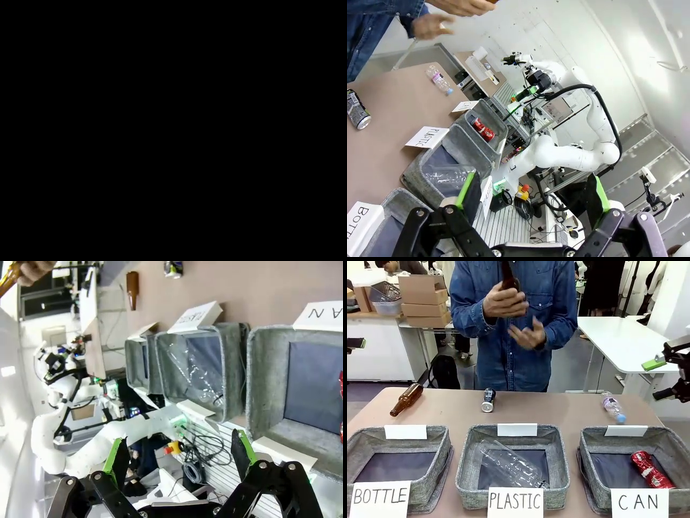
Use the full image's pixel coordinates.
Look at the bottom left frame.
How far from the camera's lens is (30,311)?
427.2 centimetres

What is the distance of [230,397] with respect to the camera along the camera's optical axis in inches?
16.24

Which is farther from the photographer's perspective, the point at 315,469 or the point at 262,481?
the point at 315,469

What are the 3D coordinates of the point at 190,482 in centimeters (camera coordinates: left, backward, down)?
(-15.4, -144.1, 71.0)

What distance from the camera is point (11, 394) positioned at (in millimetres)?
3121

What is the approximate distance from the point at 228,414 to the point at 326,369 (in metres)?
0.23

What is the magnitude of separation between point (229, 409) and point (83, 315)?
8.183ft

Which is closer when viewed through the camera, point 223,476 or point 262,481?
point 262,481

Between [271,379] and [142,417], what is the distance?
0.67 meters

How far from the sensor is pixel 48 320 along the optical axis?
467.8 cm

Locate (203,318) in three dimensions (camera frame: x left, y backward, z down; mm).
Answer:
(-73, -415, -170)

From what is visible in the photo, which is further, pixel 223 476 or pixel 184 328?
pixel 223 476

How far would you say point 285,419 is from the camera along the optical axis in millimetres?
365

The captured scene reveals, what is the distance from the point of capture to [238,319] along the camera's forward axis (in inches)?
16.71

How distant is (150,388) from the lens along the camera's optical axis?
0.69 m

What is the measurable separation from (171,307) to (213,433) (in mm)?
541

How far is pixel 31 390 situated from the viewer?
4630 millimetres
